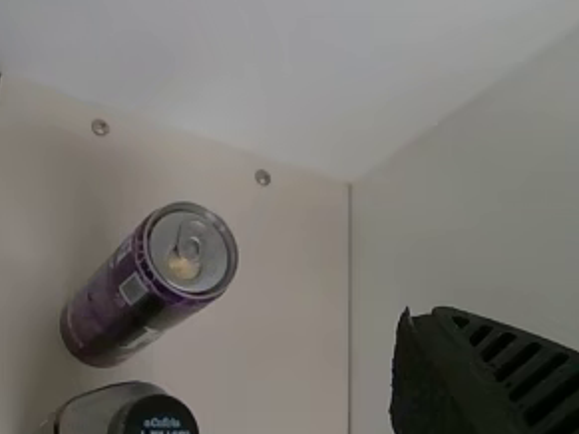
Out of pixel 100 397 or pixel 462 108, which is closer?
pixel 100 397

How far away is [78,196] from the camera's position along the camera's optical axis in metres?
0.55

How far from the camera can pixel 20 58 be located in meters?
0.55

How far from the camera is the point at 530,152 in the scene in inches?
20.46

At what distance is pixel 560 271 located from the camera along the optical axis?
18.49 inches

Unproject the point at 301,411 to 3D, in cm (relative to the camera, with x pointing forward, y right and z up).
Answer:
(57.8, 0.8, -14.4)

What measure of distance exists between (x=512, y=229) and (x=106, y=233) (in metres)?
0.27

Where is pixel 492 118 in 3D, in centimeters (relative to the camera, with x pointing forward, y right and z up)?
(56.0, 13.5, 6.6)

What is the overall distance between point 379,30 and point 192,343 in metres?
0.25

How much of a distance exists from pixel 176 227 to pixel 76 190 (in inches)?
6.97

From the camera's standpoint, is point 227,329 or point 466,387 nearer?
point 466,387

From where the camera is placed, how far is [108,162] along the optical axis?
0.58 meters

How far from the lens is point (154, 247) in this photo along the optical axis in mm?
395

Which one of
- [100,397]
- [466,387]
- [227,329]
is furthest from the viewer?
[227,329]

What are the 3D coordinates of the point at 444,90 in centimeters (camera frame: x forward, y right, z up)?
(58.3, 10.8, 8.8)

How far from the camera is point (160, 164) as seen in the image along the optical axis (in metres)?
0.60

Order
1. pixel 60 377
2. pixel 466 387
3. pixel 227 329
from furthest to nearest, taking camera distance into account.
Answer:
pixel 227 329 → pixel 60 377 → pixel 466 387

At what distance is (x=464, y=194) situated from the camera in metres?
0.56

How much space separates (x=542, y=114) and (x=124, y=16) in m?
0.27

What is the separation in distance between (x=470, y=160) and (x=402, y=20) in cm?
11.1

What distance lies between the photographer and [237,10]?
510 millimetres

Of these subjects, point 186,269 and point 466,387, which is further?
point 186,269

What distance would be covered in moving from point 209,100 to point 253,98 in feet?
0.11
